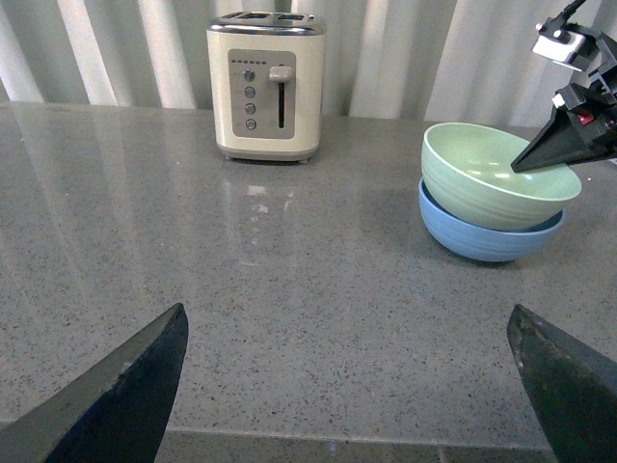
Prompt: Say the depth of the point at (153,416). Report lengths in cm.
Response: 8.3 centimetres

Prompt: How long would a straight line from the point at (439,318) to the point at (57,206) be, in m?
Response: 0.426 metres

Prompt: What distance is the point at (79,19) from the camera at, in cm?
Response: 70.0 centimetres

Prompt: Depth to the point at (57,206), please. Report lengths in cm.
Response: 43.8 centimetres

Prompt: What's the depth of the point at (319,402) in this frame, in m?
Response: 0.241 metres

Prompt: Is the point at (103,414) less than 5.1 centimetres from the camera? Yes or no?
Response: No

